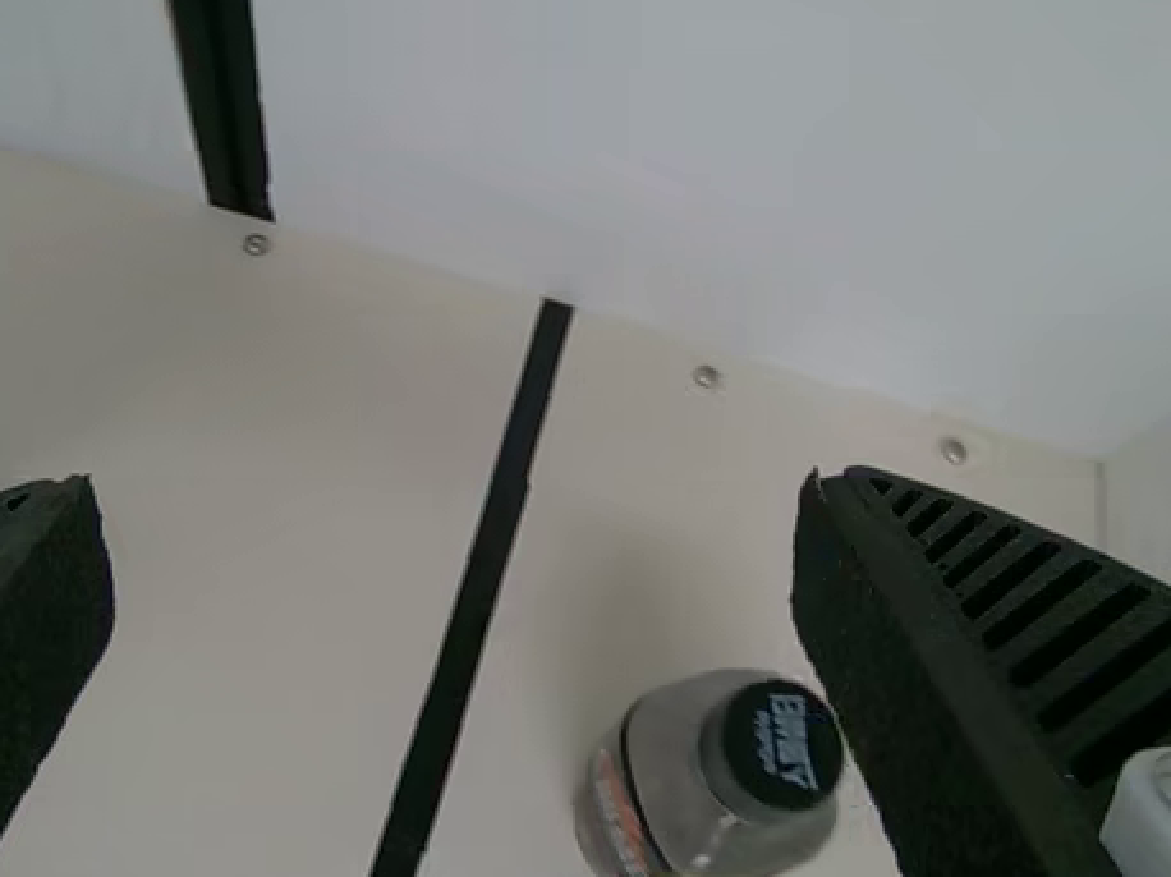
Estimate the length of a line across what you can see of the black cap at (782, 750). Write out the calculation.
Real size ≈ 3.6 cm
Edge pixels: (782, 681), (782, 809)
Size in the image = 809 - 681 = 128 px
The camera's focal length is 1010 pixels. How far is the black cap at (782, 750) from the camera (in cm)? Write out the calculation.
Depth = focal length * real size / size in the image = 1010 * 3.6 / 128 = 28.4 cm
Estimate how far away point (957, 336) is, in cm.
50.4
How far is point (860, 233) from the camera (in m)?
0.463
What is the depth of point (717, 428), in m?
0.535
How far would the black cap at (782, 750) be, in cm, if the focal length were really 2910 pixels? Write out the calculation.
Depth = focal length * real size / size in the image = 2910 * 3.6 / 128 = 81.8 cm
